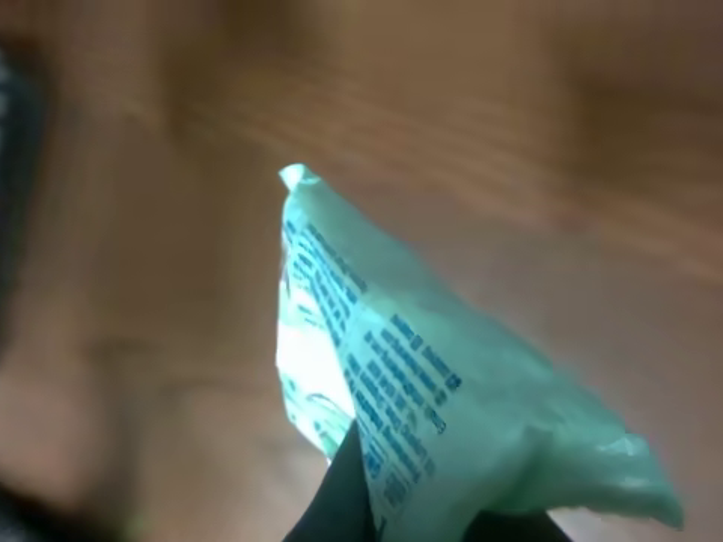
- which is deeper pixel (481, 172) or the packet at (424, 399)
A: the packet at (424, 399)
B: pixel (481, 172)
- B: pixel (481, 172)
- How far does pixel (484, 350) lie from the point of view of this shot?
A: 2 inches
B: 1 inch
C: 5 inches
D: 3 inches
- D: 3 inches
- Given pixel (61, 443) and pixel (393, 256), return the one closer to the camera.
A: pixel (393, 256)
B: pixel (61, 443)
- A: pixel (393, 256)
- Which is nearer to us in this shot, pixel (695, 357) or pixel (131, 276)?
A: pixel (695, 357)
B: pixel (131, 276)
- A: pixel (695, 357)
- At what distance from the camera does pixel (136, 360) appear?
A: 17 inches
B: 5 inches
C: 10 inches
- A: 17 inches
